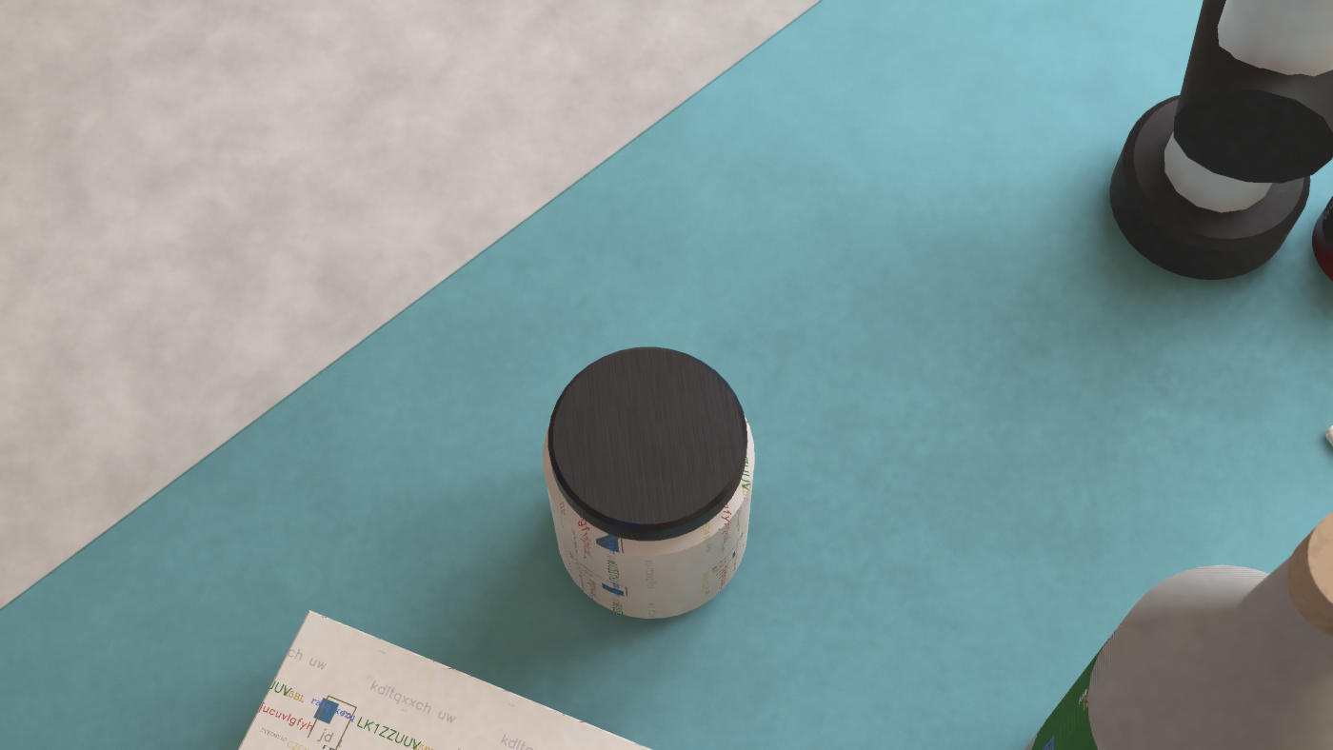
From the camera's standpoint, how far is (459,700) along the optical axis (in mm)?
679

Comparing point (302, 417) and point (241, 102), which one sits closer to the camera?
point (302, 417)

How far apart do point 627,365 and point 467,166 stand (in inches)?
42.56

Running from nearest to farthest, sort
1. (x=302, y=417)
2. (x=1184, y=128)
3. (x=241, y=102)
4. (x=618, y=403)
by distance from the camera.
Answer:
(x=618, y=403) → (x=1184, y=128) → (x=302, y=417) → (x=241, y=102)

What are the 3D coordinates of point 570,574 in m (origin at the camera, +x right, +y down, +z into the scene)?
(-0.040, 0.083, 0.744)

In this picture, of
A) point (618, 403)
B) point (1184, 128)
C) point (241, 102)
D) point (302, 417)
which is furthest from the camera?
point (241, 102)

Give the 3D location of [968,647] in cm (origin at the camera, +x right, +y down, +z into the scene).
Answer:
(12.5, 11.3, 73.8)

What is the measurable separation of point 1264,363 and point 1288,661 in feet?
1.131

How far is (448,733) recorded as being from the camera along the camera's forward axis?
26.50 inches

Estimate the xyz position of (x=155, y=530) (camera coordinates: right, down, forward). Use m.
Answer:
(-0.219, 0.067, 0.763)

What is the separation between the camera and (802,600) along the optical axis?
74.7 cm

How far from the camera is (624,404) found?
26.35 inches

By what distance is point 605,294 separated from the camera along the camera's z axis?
80.8cm

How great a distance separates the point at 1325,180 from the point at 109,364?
45.42 inches

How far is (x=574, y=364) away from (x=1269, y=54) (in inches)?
12.47

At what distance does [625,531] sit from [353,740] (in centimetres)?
13.2

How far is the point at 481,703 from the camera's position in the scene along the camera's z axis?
67.8 cm

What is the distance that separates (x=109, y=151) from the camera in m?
1.734

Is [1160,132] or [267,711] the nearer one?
[267,711]

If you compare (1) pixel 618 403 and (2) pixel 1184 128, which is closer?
(1) pixel 618 403

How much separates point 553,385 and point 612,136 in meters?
0.976

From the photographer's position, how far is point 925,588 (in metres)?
0.749

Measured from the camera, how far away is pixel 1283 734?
501mm
